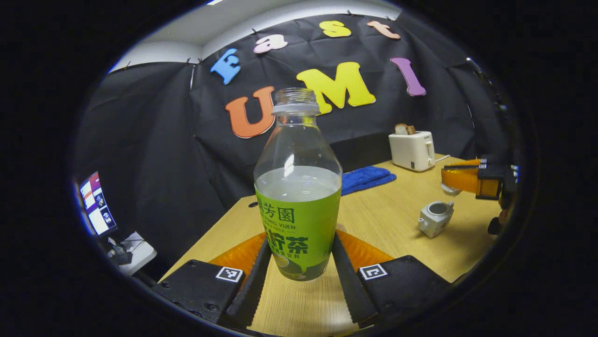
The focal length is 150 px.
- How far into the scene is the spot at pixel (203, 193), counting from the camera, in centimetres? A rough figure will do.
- 71 cm
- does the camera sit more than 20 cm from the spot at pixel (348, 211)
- yep
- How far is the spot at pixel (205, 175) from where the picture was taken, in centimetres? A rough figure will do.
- 74 cm
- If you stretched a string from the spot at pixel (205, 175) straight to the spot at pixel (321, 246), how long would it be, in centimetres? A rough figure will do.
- 84 cm
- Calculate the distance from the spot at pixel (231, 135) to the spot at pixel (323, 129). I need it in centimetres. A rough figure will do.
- 46 cm
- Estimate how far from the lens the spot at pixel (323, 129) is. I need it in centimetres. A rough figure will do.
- 61 cm
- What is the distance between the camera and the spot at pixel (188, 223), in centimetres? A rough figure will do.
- 59 cm
